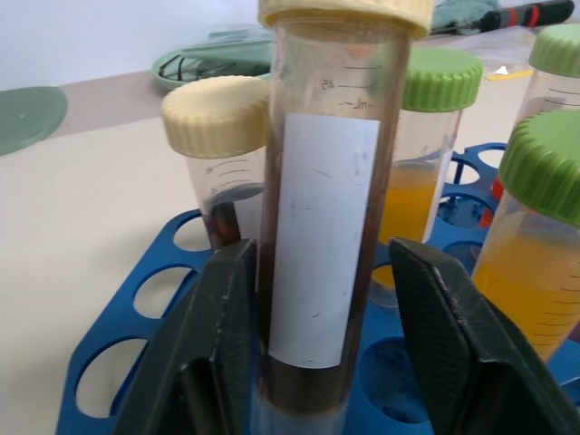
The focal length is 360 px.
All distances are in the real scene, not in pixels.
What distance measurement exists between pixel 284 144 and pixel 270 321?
4.3 centimetres

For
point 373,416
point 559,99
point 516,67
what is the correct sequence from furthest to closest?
point 516,67, point 559,99, point 373,416

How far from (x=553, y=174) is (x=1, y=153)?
1.511 ft

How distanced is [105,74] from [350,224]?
1.925 feet

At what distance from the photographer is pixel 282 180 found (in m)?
0.080

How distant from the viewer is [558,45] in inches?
5.24

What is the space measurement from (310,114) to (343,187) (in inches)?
0.64

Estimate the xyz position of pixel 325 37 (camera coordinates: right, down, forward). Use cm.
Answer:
(0.6, -3.4, 6.8)

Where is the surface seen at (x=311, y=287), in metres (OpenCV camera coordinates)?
(0.004, 0.015, 0.080)

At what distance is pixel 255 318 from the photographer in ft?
0.312

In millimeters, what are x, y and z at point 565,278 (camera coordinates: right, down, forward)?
(61, 13, 79)

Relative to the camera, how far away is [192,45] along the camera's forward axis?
51.0cm

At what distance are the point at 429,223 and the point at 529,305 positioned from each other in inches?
2.62

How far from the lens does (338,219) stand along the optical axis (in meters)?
0.076

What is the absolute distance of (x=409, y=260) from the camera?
86 mm

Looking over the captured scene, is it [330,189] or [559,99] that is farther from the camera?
[559,99]

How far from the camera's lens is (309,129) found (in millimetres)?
73

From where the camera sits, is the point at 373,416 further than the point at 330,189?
Yes

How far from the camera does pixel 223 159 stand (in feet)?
0.334

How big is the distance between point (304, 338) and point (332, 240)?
0.084 ft

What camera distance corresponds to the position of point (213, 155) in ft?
0.331

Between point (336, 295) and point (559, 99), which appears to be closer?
point (336, 295)

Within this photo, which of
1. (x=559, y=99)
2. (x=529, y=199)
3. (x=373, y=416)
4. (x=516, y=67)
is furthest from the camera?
(x=516, y=67)
